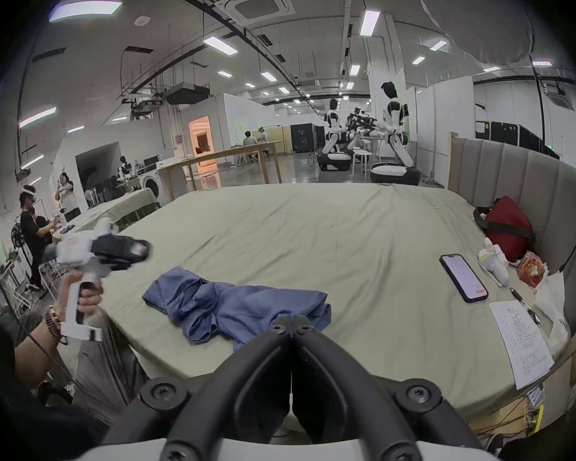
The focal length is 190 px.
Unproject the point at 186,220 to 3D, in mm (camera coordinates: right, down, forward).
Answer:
(-501, -50, 833)

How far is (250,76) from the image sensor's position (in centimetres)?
621.1

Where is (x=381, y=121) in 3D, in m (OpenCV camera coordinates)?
(1.164, -1.383, 1.890)

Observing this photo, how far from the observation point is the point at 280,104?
7.113 m

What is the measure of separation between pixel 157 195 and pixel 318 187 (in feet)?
8.847

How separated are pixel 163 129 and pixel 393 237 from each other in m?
8.961

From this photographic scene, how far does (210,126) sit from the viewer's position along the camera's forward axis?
252.56 inches

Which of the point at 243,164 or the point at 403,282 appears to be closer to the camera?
the point at 403,282

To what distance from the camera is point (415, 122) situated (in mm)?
2893

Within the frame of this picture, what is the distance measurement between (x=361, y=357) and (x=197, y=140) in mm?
8801

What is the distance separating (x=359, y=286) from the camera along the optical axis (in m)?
0.356

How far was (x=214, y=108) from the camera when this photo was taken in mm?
5999

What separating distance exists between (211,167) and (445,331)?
8.163 m

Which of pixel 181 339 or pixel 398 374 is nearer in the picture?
pixel 398 374

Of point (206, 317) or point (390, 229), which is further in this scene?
point (390, 229)

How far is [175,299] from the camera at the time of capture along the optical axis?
318mm

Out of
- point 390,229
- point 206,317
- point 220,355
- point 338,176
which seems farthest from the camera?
point 338,176

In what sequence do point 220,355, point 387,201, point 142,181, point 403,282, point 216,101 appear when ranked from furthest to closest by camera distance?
point 216,101
point 142,181
point 387,201
point 403,282
point 220,355

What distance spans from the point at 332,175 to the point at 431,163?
1.947m

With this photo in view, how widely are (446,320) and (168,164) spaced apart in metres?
3.173

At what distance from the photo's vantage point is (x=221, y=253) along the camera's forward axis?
52.5 centimetres

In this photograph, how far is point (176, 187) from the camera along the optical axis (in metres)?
2.611

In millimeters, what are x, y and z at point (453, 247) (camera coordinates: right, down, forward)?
(489, 46, 404)
